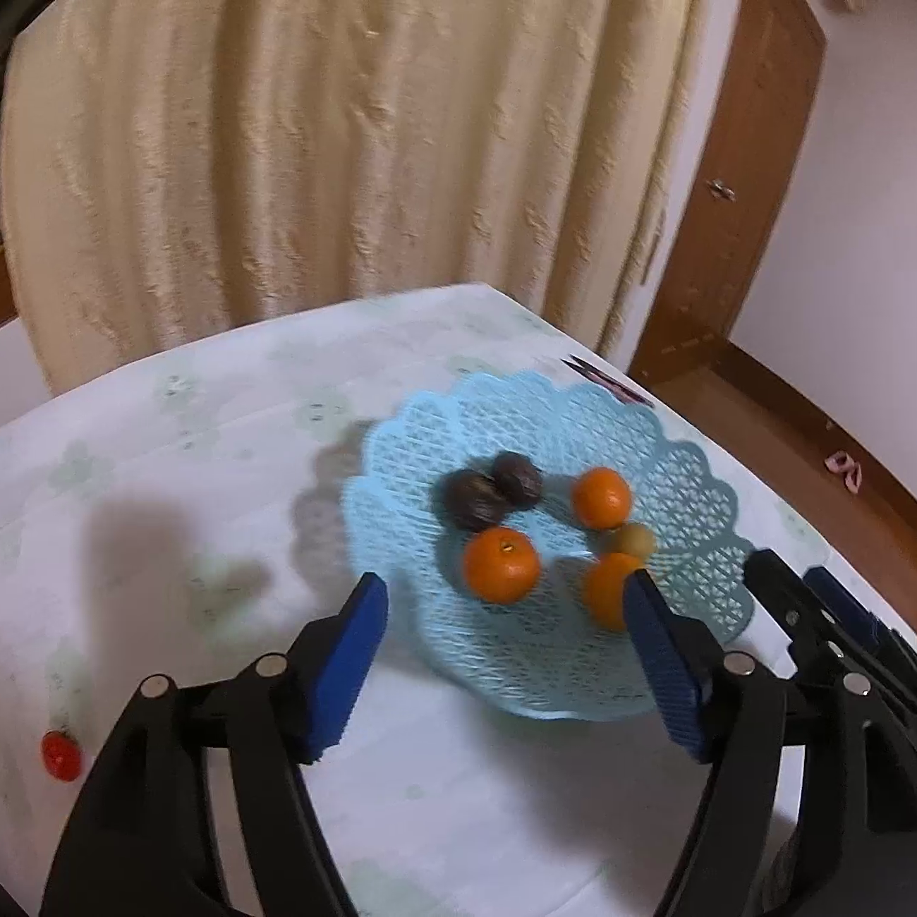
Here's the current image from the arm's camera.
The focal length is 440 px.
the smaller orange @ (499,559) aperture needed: 3.7 centimeters
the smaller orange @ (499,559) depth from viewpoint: 20.4 centimeters
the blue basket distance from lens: 19.8 centimeters
